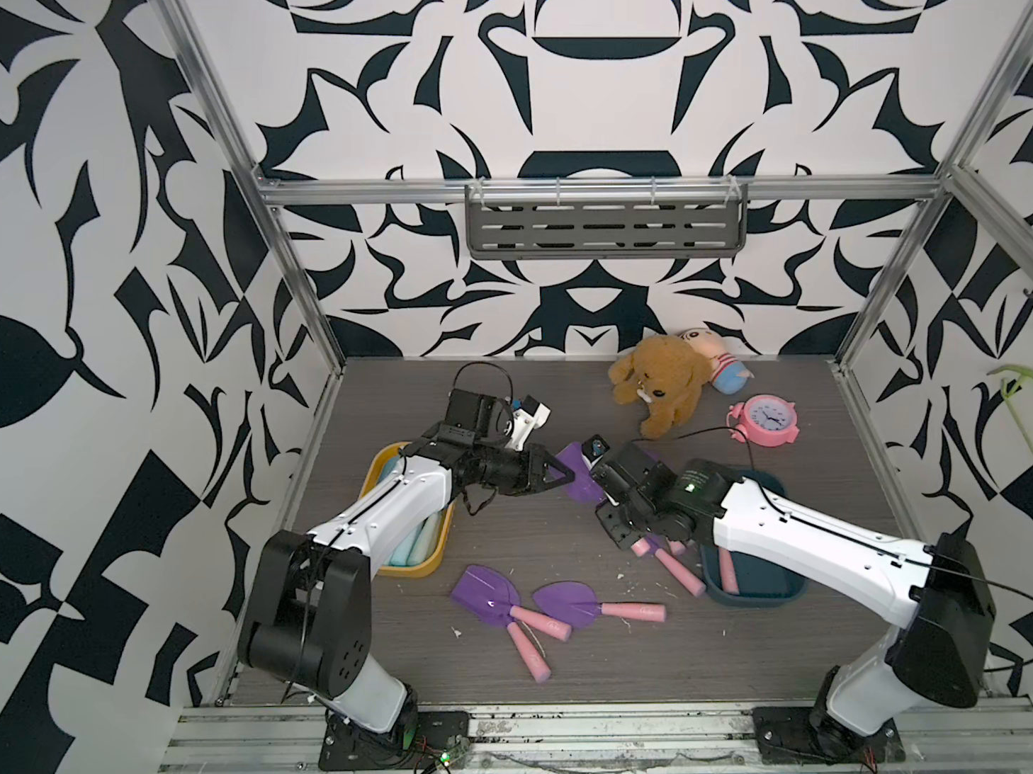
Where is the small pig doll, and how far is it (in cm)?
(730, 375), 111.9 cm
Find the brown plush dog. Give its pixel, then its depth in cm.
(666, 375), 97.0 cm
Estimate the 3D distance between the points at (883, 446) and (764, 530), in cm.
79.9
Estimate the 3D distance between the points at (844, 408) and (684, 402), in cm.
36.9
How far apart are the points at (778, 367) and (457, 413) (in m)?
0.852
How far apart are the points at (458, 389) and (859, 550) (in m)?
0.499
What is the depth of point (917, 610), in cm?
42.7
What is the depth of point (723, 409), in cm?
113.3
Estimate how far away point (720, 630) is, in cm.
85.6
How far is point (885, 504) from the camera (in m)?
1.012
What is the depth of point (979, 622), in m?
0.475
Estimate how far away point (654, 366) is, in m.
0.971
